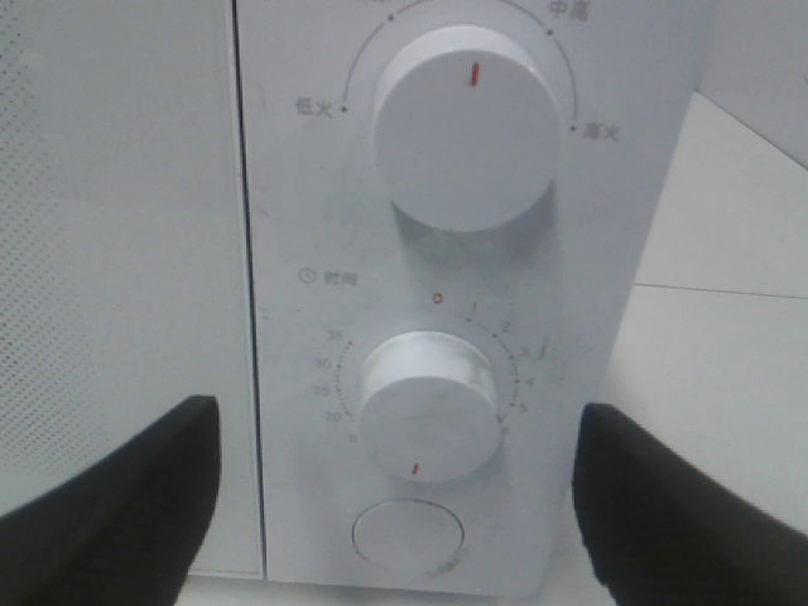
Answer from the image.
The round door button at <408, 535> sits 20.1 centimeters from the camera.
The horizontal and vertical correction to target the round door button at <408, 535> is 0.2 centimeters to the right and 7.6 centimeters down.
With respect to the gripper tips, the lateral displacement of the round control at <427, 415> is 0.6 centimeters to the right.
